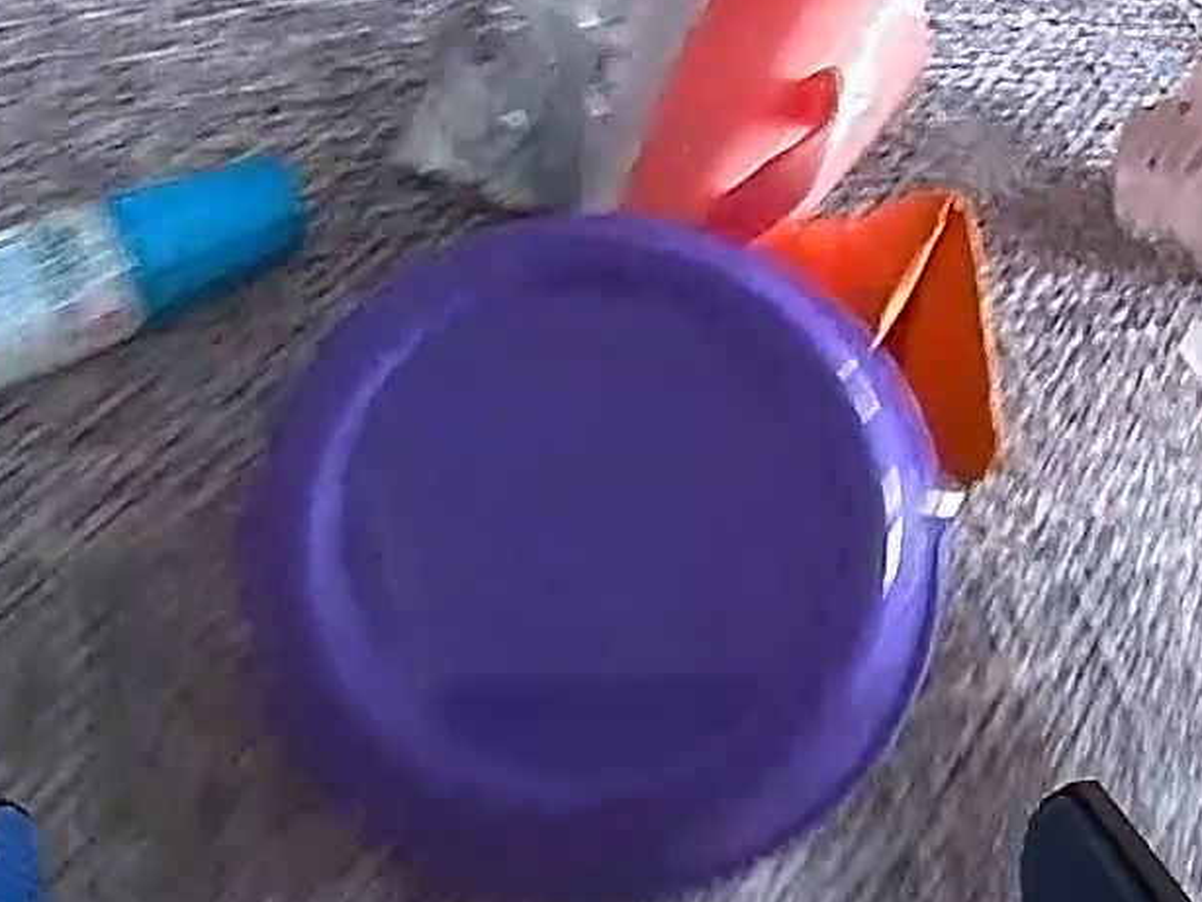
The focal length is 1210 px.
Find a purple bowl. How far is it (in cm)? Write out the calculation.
Pixel: (598, 513)
Opposite edges: (246, 521), (937, 601)
Size in the image = sqrt((937 - 246)**2 + (601 - 521)**2) = 696 px
Real size ~ 6.6 cm
Depth = focal length * real size / size in the image = 1210 * 6.6 / 696 = 11.5 cm
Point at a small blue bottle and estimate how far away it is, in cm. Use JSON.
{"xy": [10, 310], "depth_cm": 13.3}
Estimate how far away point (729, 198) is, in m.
0.139
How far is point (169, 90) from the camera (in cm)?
17.7
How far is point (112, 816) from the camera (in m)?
0.119
